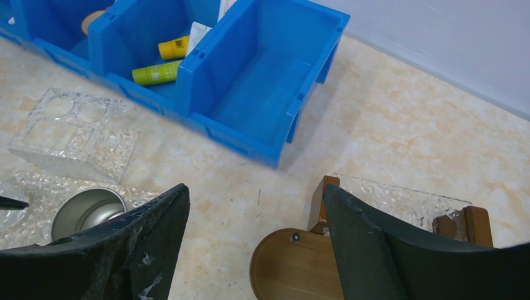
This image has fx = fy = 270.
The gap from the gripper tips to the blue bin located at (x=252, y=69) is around 377 millimetres.
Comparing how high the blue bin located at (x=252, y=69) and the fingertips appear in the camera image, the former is higher.
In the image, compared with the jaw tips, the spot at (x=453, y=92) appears higher.
